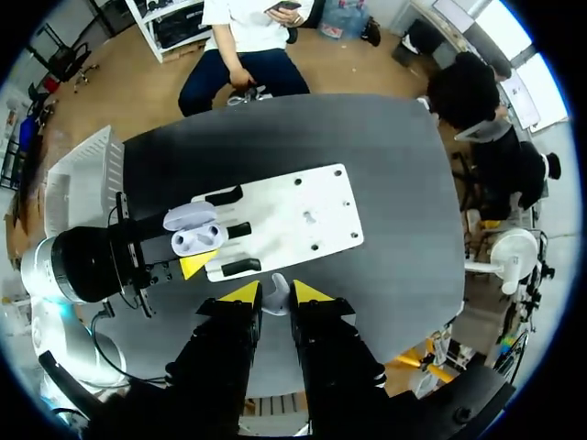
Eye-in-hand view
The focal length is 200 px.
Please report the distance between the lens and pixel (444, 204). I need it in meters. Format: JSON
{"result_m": 0.384}
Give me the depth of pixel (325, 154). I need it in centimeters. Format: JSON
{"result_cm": 36.6}
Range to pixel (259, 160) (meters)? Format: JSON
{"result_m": 0.356}
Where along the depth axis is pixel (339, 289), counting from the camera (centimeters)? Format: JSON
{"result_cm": 34.5}
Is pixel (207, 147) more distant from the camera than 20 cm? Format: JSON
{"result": true}
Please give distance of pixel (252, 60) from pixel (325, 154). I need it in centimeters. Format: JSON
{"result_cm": 68.4}
